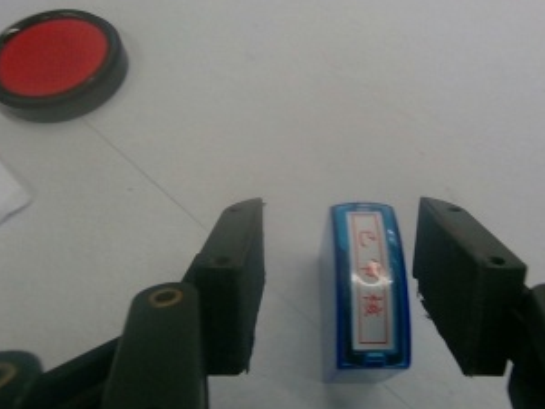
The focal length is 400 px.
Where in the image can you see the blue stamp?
(366,292)

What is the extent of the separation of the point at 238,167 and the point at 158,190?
0.124 feet

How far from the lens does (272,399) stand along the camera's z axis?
142 millimetres

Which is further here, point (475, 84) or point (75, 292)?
point (475, 84)

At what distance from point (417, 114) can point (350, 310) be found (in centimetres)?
13.1

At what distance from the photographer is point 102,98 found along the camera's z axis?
20.8cm

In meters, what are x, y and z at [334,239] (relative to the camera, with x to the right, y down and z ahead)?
(0.018, 0.010, 0.111)

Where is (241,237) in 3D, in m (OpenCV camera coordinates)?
(-0.006, 0.007, 0.084)

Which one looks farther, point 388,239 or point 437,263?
point 388,239

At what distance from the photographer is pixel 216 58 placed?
22.1 centimetres

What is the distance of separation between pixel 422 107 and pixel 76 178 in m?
0.172

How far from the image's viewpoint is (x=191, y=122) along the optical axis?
202 millimetres

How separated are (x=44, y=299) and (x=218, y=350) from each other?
0.398 feet

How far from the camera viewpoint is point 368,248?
10.6cm

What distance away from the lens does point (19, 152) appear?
0.659 ft

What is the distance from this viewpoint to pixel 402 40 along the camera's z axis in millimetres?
219

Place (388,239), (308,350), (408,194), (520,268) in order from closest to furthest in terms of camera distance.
(520,268) → (388,239) → (308,350) → (408,194)

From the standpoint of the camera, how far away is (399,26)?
0.736 feet
